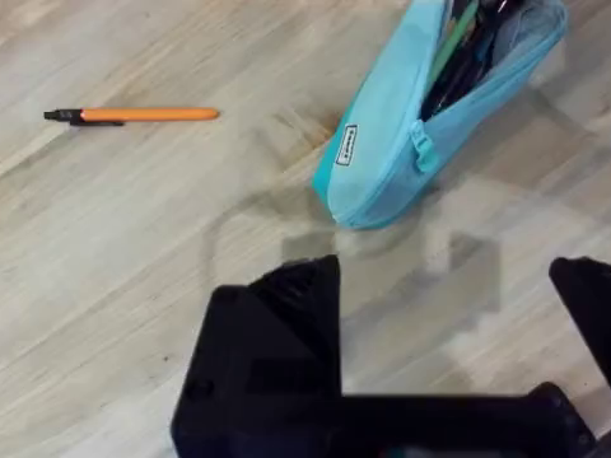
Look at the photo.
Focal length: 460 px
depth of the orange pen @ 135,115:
40.9 cm
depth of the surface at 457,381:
40.1 cm
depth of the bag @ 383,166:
31.8 cm
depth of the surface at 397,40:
33.6 cm
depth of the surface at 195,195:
41.3 cm
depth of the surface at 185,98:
41.4 cm
